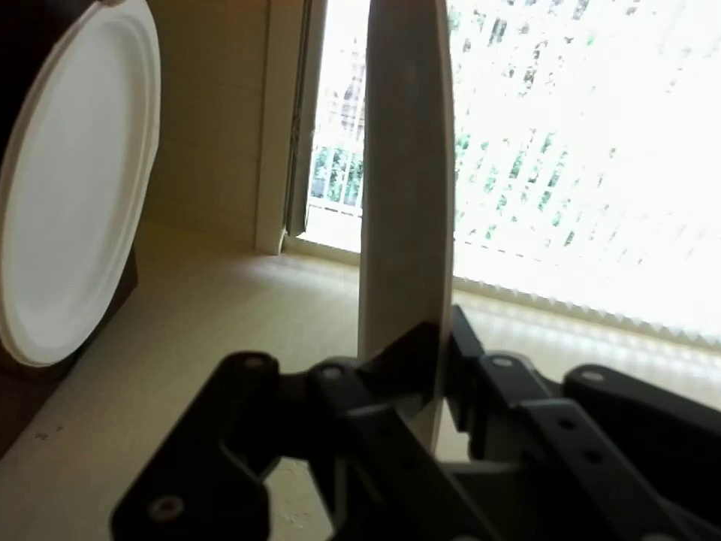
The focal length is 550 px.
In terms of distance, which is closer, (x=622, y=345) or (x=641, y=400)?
(x=641, y=400)

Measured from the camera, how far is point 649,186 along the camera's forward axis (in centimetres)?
61.6

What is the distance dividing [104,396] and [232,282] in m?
0.20

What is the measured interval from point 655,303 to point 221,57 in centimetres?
58.6

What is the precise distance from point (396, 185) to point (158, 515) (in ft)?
0.36

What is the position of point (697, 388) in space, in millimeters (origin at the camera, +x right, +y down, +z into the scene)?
(386, 135, 651)

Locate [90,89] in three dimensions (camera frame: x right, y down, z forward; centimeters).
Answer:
(-17.7, -11.8, 35.4)

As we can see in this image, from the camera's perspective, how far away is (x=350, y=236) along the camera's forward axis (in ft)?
2.31

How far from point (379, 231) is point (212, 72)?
1.630 feet

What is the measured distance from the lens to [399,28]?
0.486ft

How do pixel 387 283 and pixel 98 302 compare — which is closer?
pixel 387 283

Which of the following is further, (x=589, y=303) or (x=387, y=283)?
(x=589, y=303)

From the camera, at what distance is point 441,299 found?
15.2 centimetres

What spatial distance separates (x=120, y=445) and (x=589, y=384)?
0.44 m

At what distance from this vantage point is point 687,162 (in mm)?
594

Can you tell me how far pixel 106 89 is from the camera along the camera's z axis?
0.37m

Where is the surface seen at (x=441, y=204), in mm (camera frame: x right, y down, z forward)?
(22, -18, 149)

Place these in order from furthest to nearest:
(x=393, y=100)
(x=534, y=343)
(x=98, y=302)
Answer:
(x=534, y=343) > (x=98, y=302) > (x=393, y=100)

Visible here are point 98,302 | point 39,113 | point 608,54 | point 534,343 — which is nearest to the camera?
point 39,113

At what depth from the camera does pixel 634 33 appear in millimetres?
533

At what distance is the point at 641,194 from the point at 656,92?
0.370ft

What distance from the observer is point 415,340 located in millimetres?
145

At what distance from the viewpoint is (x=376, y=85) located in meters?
0.16
